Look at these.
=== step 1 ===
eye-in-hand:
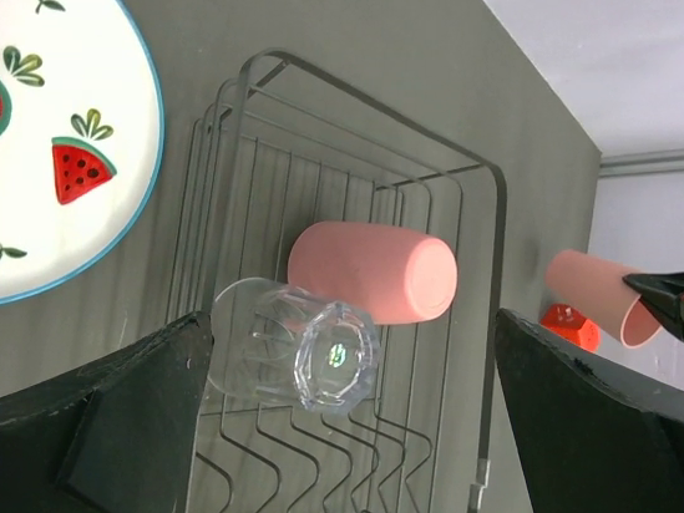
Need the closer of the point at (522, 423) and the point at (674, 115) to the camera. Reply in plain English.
Looks like the point at (522, 423).
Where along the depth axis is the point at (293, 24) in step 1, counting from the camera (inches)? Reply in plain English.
The depth is 15.2 in.
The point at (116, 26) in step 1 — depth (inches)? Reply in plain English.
Looks like 11.1 in.
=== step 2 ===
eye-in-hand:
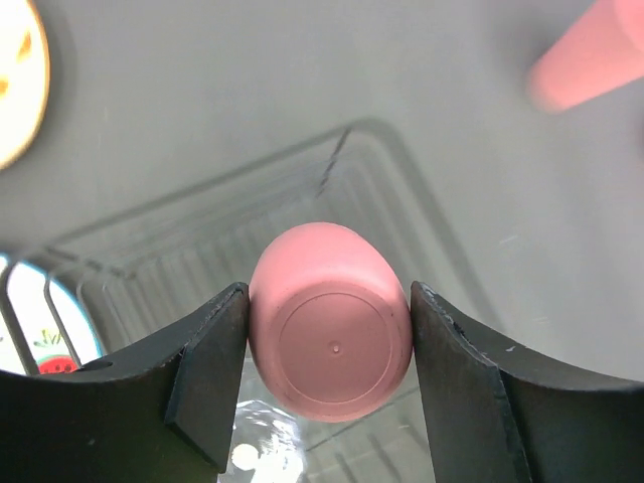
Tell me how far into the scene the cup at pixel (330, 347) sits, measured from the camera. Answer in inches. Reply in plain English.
Looks like 5.0 in.
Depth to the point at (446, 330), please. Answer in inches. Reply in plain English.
Depth: 3.9 in.
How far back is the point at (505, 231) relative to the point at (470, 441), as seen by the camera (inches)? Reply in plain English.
by 12.1 in
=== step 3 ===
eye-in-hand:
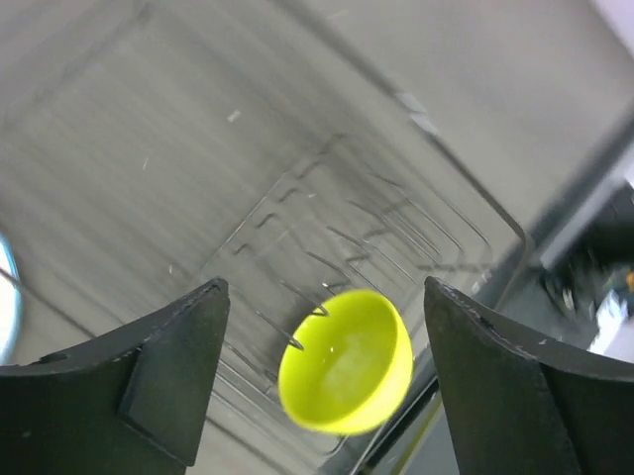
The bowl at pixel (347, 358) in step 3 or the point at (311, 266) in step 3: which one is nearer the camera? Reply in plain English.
The bowl at pixel (347, 358) in step 3 is the nearer one.
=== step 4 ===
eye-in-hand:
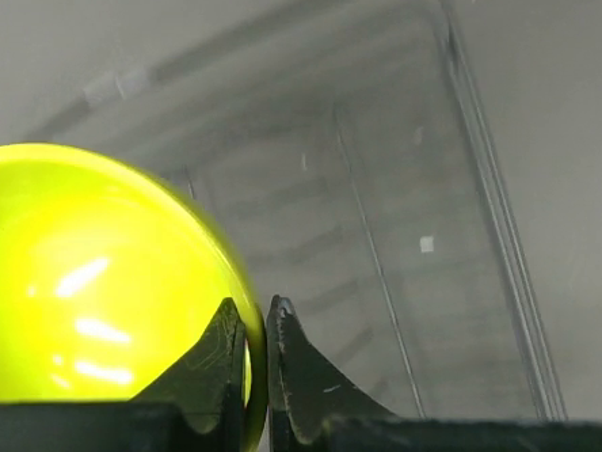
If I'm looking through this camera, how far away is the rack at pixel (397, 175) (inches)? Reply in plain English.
Roughly 12.2 in from the viewpoint.
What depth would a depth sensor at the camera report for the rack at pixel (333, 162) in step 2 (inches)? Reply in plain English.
The rack at pixel (333, 162) in step 2 sits about 14.5 in away.
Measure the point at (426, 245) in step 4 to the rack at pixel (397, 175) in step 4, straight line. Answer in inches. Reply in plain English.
1.7 in
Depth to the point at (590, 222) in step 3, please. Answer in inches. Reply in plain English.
Close to 18.5 in.
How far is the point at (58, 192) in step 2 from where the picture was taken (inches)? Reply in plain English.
Estimated at 12.7 in.
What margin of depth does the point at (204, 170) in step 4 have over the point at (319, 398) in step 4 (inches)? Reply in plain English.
11.3 in farther.
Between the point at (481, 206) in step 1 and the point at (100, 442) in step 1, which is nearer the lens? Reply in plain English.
I'd say the point at (100, 442) in step 1.
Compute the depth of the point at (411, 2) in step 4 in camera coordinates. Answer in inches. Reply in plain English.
Roughly 11.5 in from the viewpoint.
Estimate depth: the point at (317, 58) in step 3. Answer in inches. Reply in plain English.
Close to 15.8 in.
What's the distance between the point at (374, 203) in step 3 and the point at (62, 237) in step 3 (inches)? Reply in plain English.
It comes to 11.2 in.
